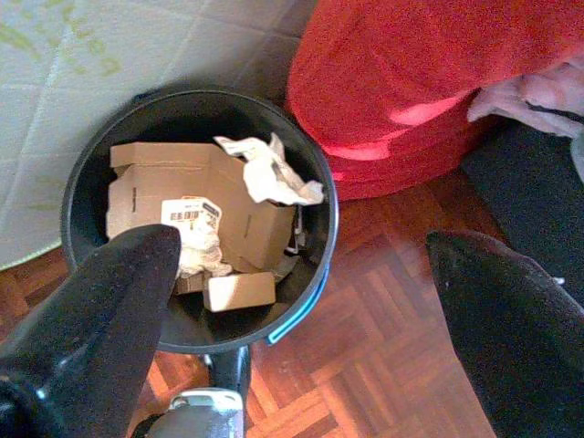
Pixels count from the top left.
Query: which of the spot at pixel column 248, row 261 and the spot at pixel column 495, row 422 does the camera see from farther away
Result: The spot at pixel column 248, row 261.
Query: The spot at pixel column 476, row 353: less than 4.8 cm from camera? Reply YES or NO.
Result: NO.
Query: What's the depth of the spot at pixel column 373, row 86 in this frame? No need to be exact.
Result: 29 cm.
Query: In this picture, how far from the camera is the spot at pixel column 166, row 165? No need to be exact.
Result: 47 cm.
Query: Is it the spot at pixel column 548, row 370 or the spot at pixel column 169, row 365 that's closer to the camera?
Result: The spot at pixel column 548, row 370.
